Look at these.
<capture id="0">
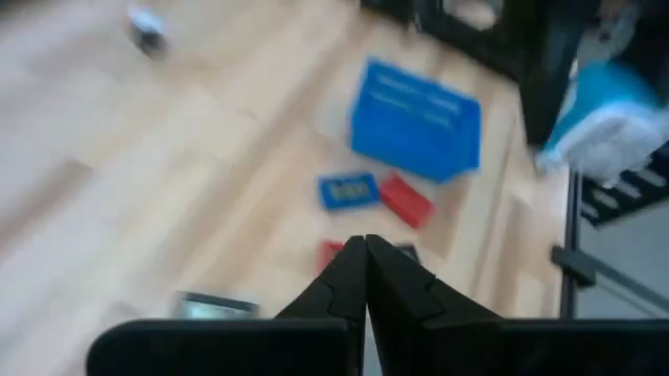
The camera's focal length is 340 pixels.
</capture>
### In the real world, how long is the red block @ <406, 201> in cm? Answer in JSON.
{"estimate_cm": 6.6}

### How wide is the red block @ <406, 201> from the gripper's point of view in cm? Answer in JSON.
{"estimate_cm": 3.7}

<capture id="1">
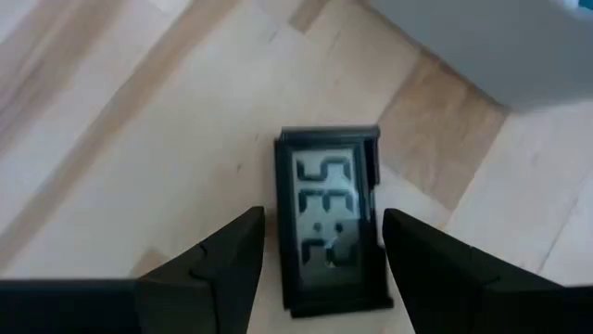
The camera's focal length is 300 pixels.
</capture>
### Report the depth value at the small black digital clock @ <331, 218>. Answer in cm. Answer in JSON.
{"estimate_cm": 10.3}

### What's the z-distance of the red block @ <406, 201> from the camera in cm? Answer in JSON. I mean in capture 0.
{"estimate_cm": 38.6}

